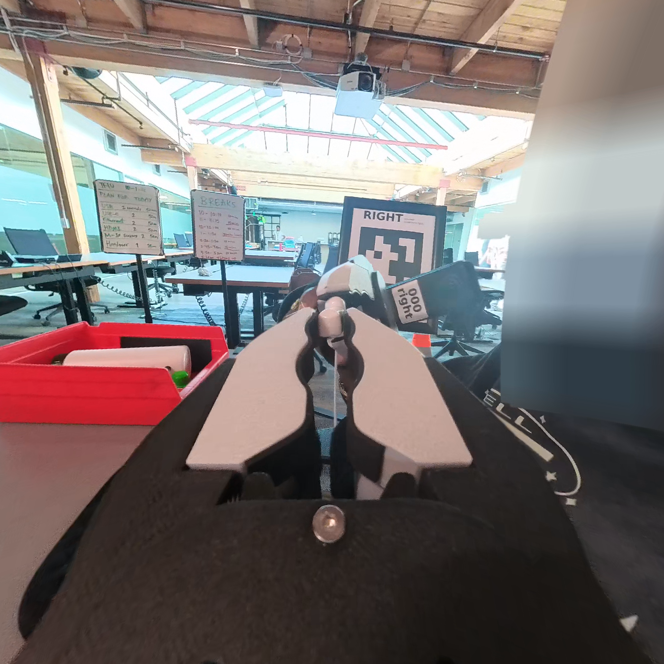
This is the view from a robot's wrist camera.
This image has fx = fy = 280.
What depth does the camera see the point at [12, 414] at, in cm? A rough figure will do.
The point at [12, 414] sits about 41cm away.
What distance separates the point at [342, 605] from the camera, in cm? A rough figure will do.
It's roughly 4cm from the lens.
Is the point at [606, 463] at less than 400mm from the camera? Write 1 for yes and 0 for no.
1
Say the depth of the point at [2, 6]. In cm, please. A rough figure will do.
288cm, roughly.
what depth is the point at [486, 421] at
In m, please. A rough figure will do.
I'd estimate 0.07m.
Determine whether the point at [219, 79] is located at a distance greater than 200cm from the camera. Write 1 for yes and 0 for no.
1
